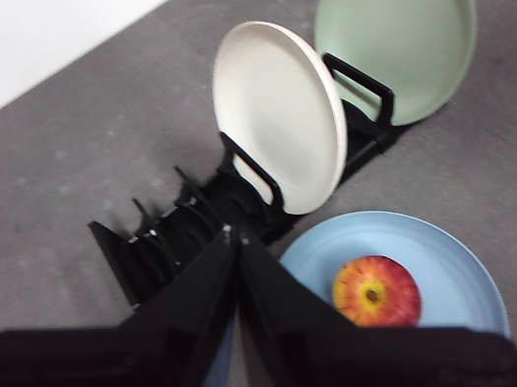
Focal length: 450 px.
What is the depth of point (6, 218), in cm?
61.7
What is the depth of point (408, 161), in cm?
49.6
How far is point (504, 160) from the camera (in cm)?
46.5
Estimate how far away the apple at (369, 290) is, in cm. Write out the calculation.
Physical size ≈ 6.7 cm
Endpoints: (332, 290), (418, 290)
Size in the image = 418 - 332 = 86 px
Distance = focal length * physical size / size in the image = 450 * 6.7 / 86 = 35.1 cm
